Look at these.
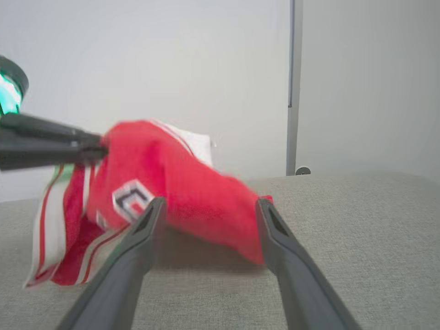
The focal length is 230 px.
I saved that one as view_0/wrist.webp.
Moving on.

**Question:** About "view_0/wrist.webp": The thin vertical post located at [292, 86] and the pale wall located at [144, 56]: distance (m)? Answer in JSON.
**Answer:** {"answer_m": 0.363}

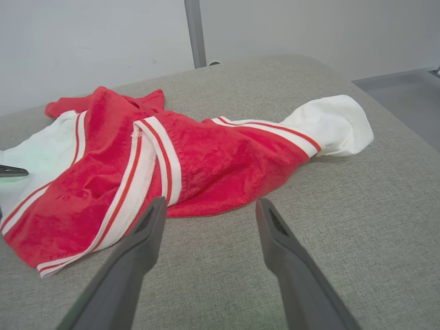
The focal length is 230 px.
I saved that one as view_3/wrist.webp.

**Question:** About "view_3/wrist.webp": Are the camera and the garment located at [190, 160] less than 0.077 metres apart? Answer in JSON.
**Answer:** {"answer": false}

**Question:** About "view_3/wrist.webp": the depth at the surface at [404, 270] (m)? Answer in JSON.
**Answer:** {"answer_m": 0.178}

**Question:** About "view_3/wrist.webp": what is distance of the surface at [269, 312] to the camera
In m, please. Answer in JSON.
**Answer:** {"answer_m": 0.162}

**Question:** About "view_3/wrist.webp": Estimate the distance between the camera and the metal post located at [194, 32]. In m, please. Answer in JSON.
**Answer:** {"answer_m": 0.558}

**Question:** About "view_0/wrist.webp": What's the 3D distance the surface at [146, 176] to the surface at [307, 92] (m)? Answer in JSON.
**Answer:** {"answer_m": 0.531}

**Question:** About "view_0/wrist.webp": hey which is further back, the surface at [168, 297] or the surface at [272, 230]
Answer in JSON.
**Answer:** {"answer": "surface at [168, 297]"}

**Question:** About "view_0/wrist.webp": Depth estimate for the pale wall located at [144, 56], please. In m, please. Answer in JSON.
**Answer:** {"answer_m": 0.526}

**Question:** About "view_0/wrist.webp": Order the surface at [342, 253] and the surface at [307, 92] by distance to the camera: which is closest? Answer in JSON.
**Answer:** {"answer": "surface at [342, 253]"}

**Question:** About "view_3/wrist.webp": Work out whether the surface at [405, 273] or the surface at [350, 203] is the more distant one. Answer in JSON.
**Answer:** {"answer": "surface at [350, 203]"}

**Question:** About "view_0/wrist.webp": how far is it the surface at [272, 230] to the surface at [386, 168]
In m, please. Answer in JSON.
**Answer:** {"answer_m": 0.727}

